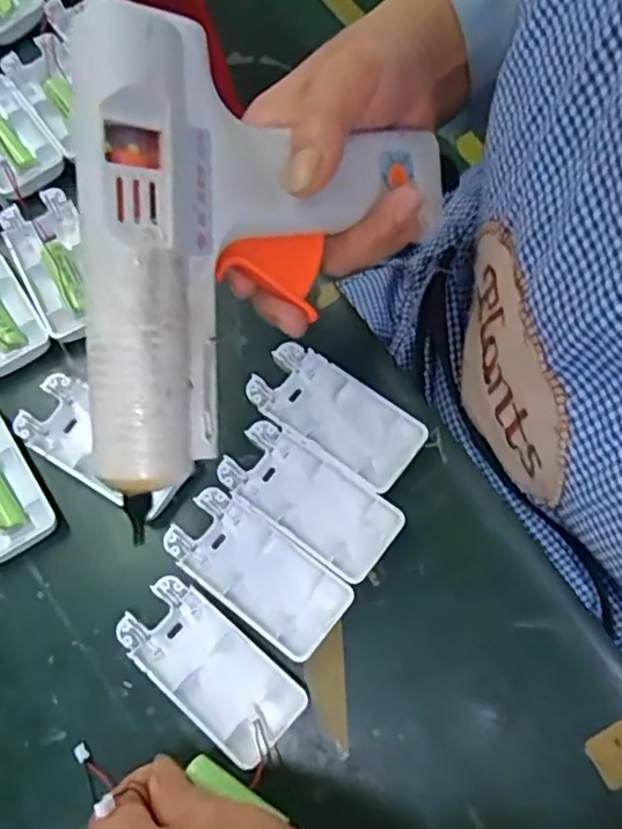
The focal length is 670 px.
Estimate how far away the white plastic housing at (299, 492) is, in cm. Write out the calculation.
Edge pixels: (246, 432), (390, 545)
Physical size ≈ 9.6 cm
Size in the image = √((390 − 246)² + (545 − 432)²) = 183 px
Depth = focal length × physical size ÷ size in the image = 670 × 9.6 ÷ 183 = 35.1 cm
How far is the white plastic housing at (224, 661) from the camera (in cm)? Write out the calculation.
Edge pixels: (123, 615), (270, 757)
Physical size ≈ 10.0 cm
Size in the image = √((270 − 123)² + (757 − 615)²) = 204 px
Depth = focal length × physical size ÷ size in the image = 670 × 10.0 ÷ 204 = 32.8 cm
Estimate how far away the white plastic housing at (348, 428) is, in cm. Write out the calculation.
Edge pixels: (253, 375), (401, 475)
Physical size ≈ 9.6 cm
Size in the image = √((401 − 253)² + (475 − 375)²) = 179 px
Depth = focal length × physical size ÷ size in the image = 670 × 9.6 ÷ 179 = 35.9 cm
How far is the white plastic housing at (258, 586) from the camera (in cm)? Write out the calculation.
Edge pixels: (171, 525), (319, 646)
Physical size ≈ 9.7 cm
Size in the image = √((319 − 171)² + (646 − 525)²) = 191 px
Depth = focal length × physical size ÷ size in the image = 670 × 9.7 ÷ 191 = 34.0 cm
